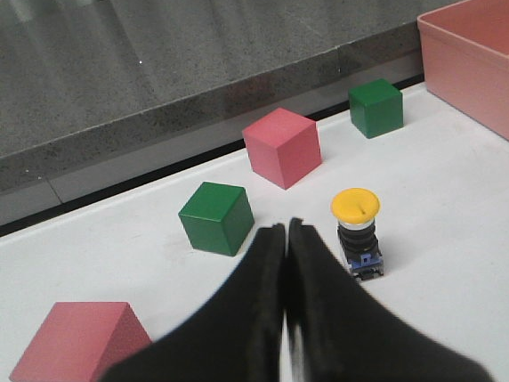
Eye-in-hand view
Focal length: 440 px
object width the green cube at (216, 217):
7.4 cm
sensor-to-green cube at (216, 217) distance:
39.5 cm
